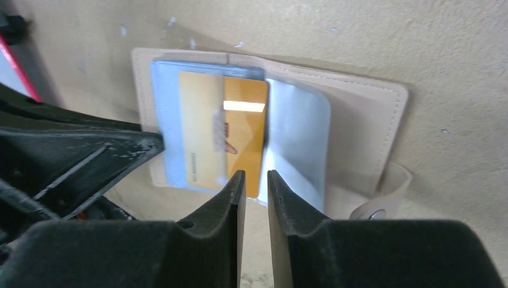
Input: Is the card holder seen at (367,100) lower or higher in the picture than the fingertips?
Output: higher
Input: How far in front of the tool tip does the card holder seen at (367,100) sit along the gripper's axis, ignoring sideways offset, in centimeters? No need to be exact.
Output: 2
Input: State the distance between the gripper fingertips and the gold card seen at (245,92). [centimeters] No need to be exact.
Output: 5
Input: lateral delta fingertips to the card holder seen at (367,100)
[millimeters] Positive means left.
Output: -56
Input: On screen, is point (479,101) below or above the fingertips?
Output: above
